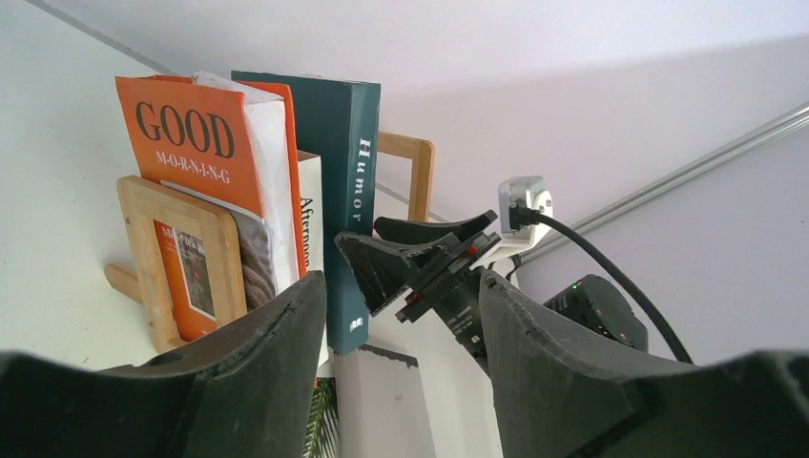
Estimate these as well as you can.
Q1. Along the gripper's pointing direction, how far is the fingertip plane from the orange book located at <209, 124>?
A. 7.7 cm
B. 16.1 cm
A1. B. 16.1 cm

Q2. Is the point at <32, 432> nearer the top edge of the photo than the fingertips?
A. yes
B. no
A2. B. no

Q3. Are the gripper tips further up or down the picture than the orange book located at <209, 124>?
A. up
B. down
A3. B. down

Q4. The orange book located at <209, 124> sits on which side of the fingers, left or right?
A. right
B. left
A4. B. left

